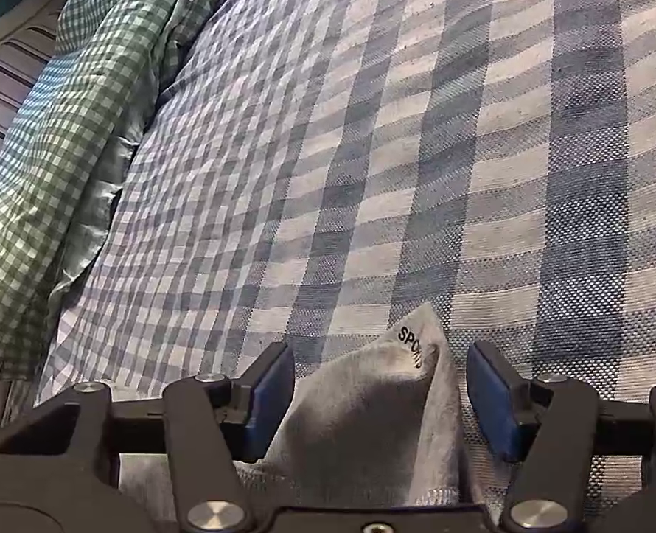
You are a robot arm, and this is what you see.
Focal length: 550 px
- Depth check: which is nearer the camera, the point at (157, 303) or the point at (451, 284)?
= point at (451, 284)
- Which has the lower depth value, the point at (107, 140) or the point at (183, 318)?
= point at (183, 318)
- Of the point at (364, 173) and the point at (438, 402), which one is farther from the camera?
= point at (364, 173)
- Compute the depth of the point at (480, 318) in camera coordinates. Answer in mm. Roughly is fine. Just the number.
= 170
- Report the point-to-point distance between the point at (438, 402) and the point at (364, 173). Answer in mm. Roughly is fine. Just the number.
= 137
